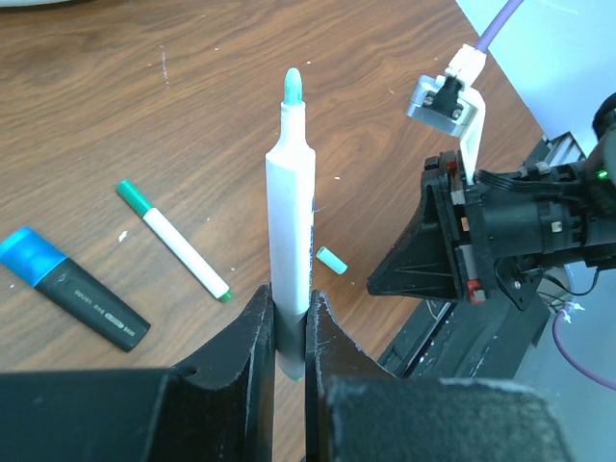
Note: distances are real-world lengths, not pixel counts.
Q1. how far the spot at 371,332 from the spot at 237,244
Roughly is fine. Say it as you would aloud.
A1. sixteen centimetres

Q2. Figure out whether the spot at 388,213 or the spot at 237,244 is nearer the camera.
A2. the spot at 237,244

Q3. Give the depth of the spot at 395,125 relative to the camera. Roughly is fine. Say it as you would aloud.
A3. forty-six centimetres

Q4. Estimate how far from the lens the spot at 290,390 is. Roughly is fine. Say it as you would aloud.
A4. thirty-one centimetres

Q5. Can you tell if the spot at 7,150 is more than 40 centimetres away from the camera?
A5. no

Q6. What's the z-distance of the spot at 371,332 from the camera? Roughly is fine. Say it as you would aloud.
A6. thirty-seven centimetres

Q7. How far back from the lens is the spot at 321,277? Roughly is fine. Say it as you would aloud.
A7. thirty-six centimetres

